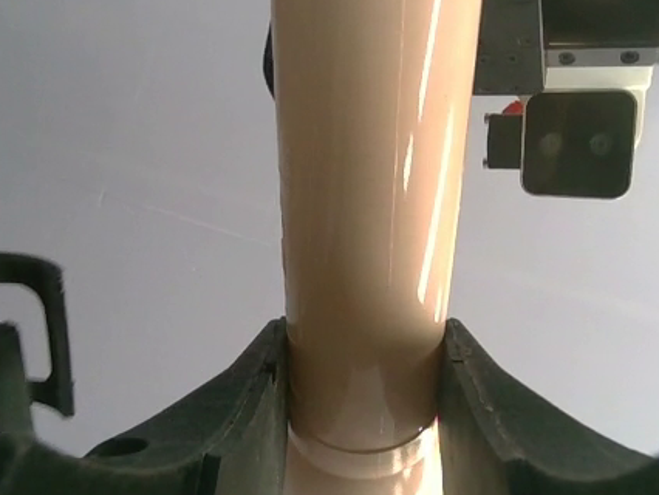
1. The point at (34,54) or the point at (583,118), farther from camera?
point at (34,54)
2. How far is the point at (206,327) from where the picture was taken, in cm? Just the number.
59.4
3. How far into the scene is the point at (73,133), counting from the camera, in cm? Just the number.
61.5
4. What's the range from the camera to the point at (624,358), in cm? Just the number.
66.3
